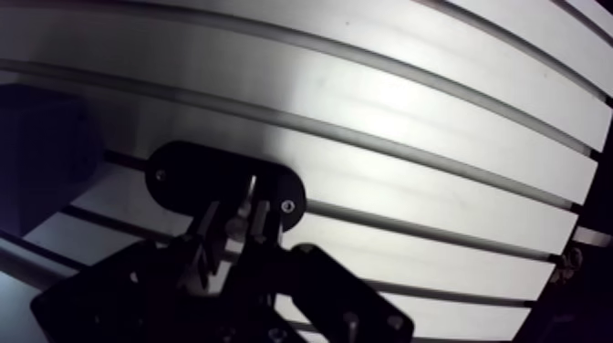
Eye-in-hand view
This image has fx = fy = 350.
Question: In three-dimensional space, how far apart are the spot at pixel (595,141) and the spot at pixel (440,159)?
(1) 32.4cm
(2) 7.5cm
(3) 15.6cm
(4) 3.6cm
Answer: 3

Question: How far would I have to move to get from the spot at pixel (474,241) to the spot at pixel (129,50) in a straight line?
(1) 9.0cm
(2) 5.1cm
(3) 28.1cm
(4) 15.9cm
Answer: 3

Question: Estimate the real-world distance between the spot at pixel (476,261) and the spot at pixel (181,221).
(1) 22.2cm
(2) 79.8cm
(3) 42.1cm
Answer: 1

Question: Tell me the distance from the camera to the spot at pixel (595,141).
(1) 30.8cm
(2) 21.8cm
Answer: 2

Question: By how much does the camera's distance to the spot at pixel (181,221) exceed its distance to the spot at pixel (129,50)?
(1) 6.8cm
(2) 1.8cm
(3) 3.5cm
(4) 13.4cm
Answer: 3

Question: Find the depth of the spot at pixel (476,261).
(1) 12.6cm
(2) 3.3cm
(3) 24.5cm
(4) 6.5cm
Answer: 3

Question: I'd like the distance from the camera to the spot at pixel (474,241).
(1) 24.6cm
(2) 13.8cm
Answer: 1

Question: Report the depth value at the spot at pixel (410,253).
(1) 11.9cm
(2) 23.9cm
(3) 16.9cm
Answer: 2

